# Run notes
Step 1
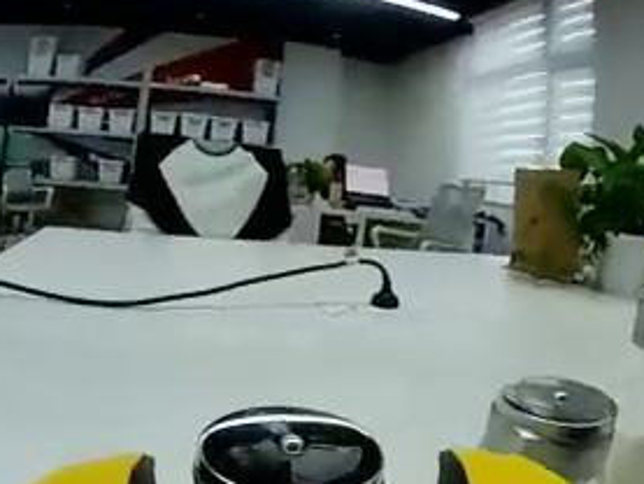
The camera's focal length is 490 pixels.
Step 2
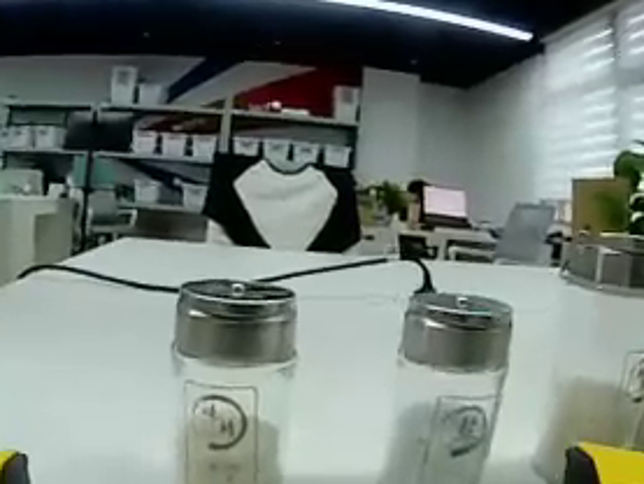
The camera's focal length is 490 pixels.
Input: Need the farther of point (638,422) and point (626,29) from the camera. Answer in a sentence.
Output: As for point (638,422) and point (626,29), the farther away is point (626,29).
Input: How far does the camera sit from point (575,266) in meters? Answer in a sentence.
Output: The camera is separated from point (575,266) by 0.21 m.
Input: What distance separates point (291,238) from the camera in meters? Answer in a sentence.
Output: The depth of point (291,238) is 1.40 m.
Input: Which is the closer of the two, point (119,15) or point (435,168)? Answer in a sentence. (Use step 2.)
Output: Between point (119,15) and point (435,168), the one closer to the camera is point (119,15).
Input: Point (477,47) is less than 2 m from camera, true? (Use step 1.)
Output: Nope.
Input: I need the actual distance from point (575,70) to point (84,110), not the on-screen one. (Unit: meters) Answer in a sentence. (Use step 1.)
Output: As the crow flies, point (575,70) to point (84,110) is 4.48 m.
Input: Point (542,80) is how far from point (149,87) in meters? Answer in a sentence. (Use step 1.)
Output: The direct distance between point (149,87) and point (542,80) works out to 3.70 m.
